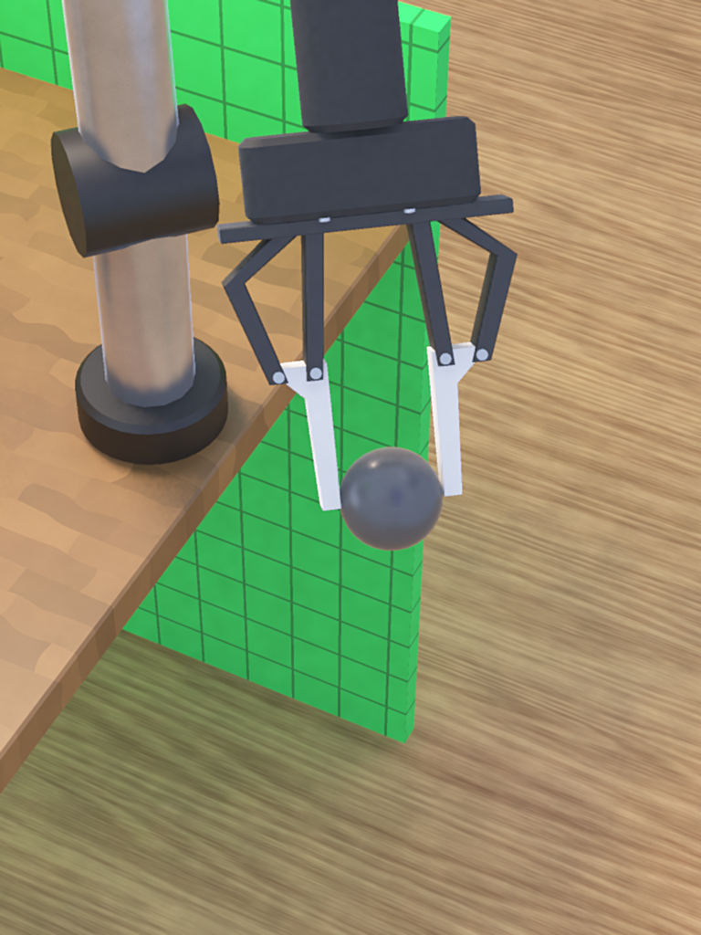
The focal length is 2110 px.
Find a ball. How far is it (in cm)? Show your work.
Location: (391, 499)
Edges: (391, 447), (391, 550)
Size in pixels = 550 − 447 = 103 px
Real size ≈ 4.2 cm
Distance from the camera = focal length × real size ÷ size in pixels = 2110 × 4.2 ÷ 103 = 86.0 cm
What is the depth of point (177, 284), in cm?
125.1
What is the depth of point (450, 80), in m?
2.688
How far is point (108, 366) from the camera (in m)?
1.302
